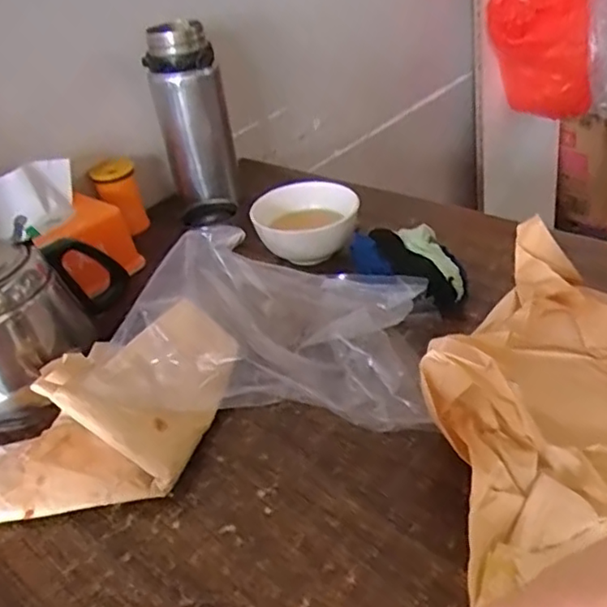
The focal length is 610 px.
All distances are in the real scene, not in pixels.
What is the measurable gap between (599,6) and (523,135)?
0.379m

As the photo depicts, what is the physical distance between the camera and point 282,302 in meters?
0.506

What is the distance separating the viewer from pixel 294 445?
0.439 meters

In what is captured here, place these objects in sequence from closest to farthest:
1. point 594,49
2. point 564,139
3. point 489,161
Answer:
1. point 594,49
2. point 489,161
3. point 564,139

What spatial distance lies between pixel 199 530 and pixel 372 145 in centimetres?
88.8

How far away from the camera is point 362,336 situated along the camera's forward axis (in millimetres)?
428

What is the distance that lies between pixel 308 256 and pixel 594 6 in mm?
908

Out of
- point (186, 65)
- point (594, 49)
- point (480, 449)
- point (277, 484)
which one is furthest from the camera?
point (594, 49)

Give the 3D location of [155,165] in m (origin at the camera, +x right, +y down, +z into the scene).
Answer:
(-0.175, -0.163, 0.724)

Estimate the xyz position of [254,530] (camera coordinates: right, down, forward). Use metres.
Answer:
(-0.031, 0.141, 0.382)

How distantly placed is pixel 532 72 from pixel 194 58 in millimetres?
810

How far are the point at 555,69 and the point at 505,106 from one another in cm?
18.4

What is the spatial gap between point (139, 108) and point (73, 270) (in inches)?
14.59

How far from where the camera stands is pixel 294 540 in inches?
14.71

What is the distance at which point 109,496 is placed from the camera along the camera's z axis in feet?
1.331

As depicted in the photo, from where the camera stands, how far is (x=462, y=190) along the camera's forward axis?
4.631ft

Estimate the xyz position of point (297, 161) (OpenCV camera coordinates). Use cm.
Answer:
(-1.0, -23.0, 99.1)

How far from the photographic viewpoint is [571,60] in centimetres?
119.2

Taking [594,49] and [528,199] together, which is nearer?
[594,49]

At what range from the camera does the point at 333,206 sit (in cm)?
68.0

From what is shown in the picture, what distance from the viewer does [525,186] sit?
1.582 meters

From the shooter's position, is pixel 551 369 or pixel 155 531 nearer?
pixel 155 531

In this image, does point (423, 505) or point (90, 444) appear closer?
point (423, 505)
